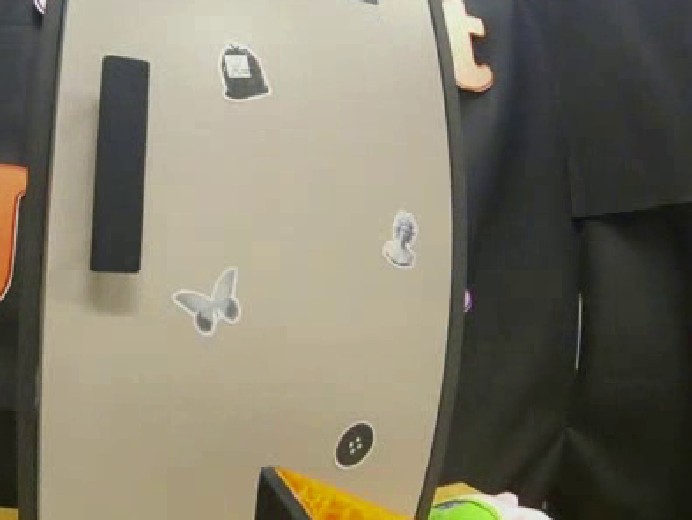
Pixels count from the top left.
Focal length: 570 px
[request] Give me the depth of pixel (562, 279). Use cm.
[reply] 130.1 centimeters
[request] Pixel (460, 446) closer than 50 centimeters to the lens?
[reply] no
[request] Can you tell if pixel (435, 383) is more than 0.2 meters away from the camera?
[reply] yes
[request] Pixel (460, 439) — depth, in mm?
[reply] 1193 millimeters
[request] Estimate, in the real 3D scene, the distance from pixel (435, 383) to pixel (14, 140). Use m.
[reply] 0.776 meters
